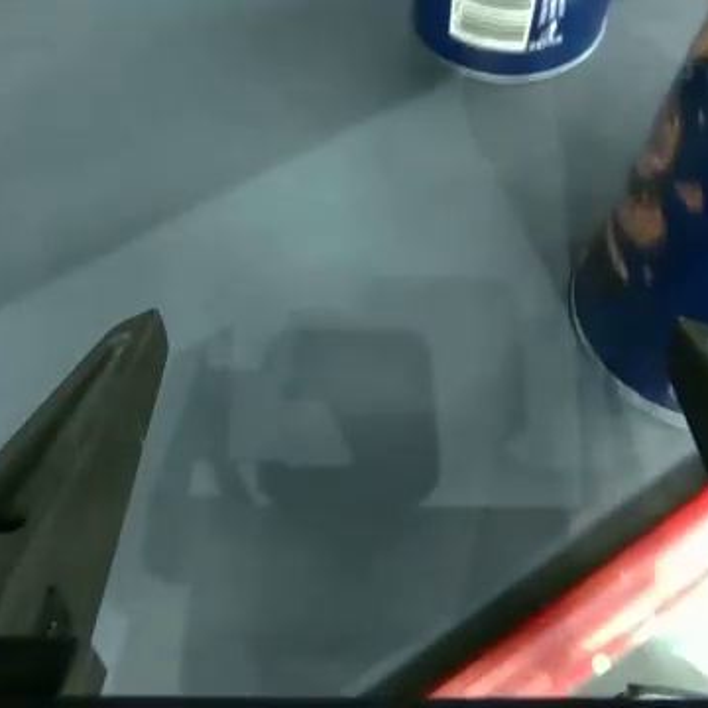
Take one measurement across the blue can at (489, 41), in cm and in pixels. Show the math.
Actual span ≈ 5.8 cm
Endpoints: (423, 41), (598, 41)
Span in pixels = 598 - 423 = 175 px
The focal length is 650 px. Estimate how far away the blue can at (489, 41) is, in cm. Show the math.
Distance = focal length * actual span / span in pixels = 650 * 5.8 / 175 = 21.5 cm
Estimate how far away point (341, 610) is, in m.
0.150
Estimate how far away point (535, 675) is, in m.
0.149
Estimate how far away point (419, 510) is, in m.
0.160
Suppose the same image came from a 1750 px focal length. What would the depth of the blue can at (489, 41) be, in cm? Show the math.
Distance = focal length * actual span / span in pixels = 1750 * 5.8 / 175 = 58.0 cm
